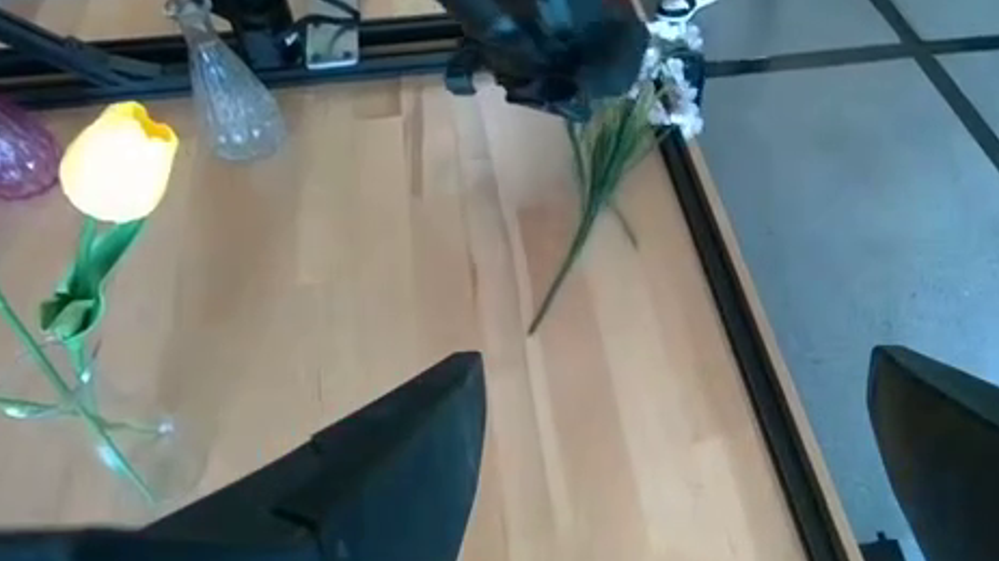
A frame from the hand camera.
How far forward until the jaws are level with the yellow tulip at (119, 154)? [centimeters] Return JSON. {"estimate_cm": 15.8}
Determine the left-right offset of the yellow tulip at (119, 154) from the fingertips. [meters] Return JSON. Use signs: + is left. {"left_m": 0.187}
